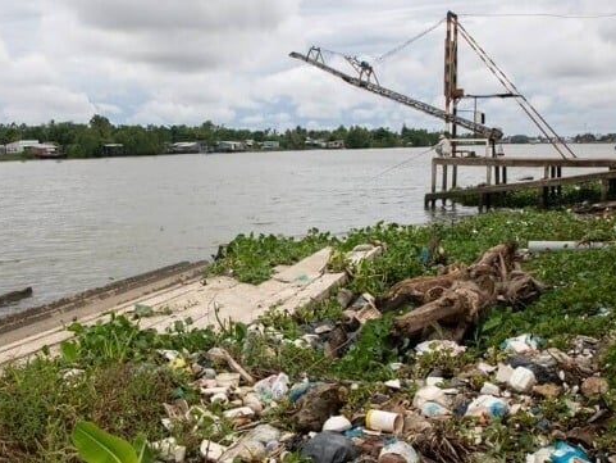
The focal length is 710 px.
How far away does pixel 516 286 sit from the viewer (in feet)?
24.7

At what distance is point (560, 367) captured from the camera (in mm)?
5114

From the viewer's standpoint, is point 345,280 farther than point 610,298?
Yes

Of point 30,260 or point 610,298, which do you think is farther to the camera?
point 30,260

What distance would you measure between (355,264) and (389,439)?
5439 millimetres

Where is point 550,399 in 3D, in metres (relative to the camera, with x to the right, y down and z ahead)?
(1.53, 1.07, 4.60)

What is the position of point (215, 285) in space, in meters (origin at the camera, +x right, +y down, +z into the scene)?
(-1.31, 0.76, 10.12)

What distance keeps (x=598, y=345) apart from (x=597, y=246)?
17.4 feet

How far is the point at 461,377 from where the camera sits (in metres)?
5.24

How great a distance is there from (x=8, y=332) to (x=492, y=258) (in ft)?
21.1

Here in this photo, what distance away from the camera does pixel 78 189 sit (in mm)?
47385

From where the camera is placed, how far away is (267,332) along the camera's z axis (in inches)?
260

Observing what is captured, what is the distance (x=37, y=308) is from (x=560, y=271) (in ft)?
26.1

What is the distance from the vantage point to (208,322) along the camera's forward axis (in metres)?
7.56

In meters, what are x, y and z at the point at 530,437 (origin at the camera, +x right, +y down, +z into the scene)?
(1.26, 1.17, 4.09)

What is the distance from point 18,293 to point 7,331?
3.88 metres

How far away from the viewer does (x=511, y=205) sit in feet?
79.4

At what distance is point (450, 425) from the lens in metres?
4.24

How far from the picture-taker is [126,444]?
3.40m

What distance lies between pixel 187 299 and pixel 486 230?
6602 mm

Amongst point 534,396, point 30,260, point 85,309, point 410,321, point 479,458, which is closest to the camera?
point 479,458

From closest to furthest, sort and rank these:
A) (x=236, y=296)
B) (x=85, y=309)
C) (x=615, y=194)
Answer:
(x=236, y=296) → (x=85, y=309) → (x=615, y=194)

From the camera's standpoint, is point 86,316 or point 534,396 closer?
point 534,396
